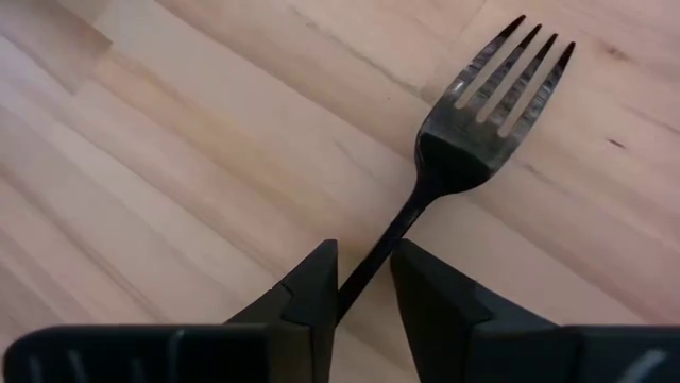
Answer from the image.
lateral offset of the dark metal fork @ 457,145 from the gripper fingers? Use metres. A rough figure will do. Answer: Looks like 0.02 metres right.
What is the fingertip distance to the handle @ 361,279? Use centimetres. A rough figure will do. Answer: 1 centimetre.
